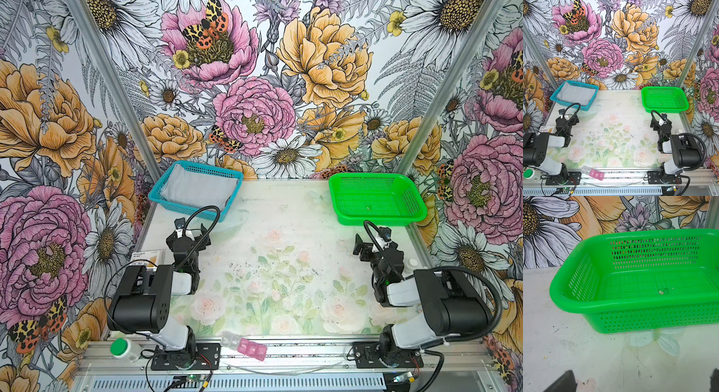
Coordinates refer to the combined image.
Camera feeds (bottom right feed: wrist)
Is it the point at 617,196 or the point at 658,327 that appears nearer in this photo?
the point at 658,327

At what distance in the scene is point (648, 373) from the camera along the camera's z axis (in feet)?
0.62

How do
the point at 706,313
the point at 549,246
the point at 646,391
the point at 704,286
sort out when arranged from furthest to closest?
the point at 549,246 → the point at 704,286 → the point at 706,313 → the point at 646,391

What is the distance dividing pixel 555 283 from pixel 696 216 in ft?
1.45

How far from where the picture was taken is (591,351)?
0.23 meters

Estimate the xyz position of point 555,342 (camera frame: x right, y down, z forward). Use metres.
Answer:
(-0.110, 0.079, 0.258)

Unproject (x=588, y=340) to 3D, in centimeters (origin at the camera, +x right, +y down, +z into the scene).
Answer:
(-5.5, 7.7, 25.0)

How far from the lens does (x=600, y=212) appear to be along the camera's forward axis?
0.42 meters

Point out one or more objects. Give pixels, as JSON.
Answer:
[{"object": "green basket", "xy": [662, 305]}]

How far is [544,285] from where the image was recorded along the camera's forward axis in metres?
0.41

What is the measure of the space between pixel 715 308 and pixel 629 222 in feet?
1.16

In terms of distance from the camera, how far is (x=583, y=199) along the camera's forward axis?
410mm

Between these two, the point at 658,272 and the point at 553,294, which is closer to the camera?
the point at 553,294

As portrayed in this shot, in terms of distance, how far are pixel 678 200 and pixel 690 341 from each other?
382 mm

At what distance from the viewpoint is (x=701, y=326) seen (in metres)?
0.23

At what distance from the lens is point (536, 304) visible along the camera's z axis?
0.35m

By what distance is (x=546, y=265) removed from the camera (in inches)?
20.73

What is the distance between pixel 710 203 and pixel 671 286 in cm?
28.4
